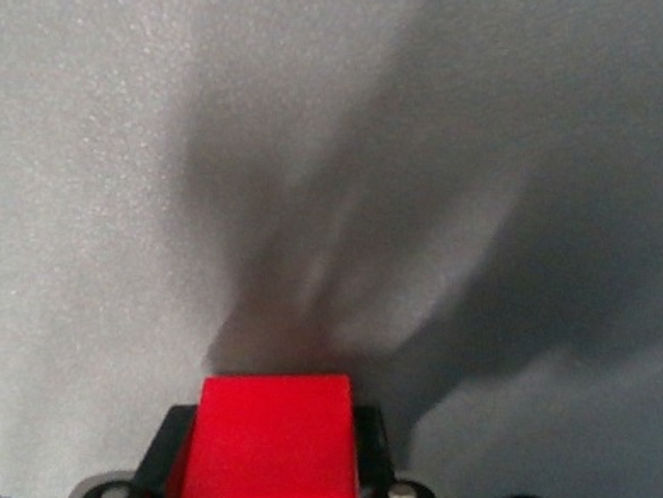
### Point to a red cube, then give the depth in centimeters.
271,492, 13 cm

